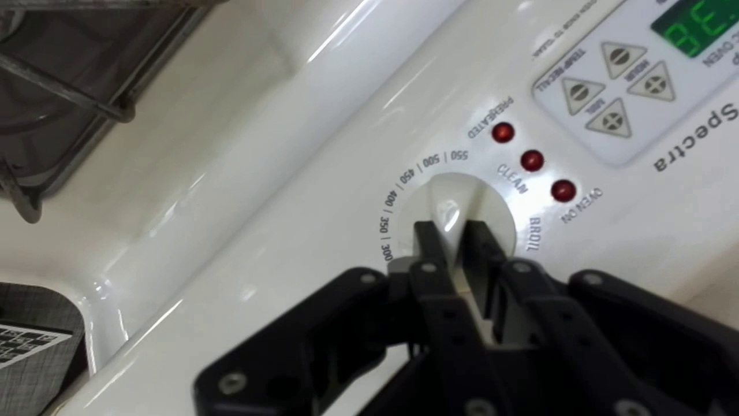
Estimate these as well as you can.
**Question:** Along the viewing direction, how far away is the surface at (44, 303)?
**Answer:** 59.2 cm.

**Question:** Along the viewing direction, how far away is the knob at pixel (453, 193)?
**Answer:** 18.6 cm.

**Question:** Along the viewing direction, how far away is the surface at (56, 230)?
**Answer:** 33.8 cm.

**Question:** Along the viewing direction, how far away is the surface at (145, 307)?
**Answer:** 36.3 cm.

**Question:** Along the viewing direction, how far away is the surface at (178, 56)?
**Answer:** 29.7 cm.

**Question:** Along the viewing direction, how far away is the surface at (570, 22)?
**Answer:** 18.5 cm.

